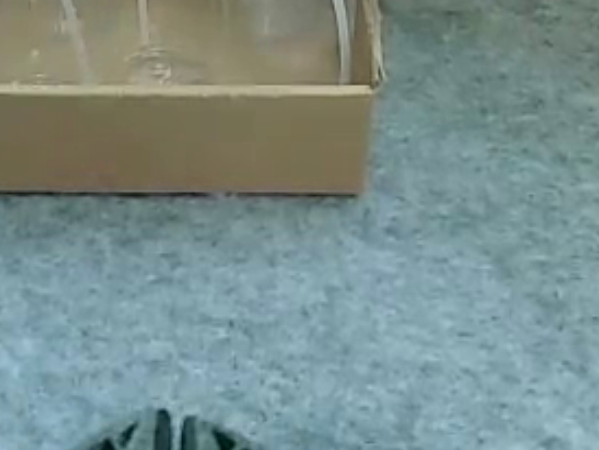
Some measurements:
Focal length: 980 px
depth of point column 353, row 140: 30.7 cm
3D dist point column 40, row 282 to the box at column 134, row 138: 5.3 cm
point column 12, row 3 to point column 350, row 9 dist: 17.3 cm
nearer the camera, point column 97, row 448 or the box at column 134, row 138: Point column 97, row 448
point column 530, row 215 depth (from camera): 32.1 cm
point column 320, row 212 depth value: 31.8 cm
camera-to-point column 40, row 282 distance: 28.8 cm
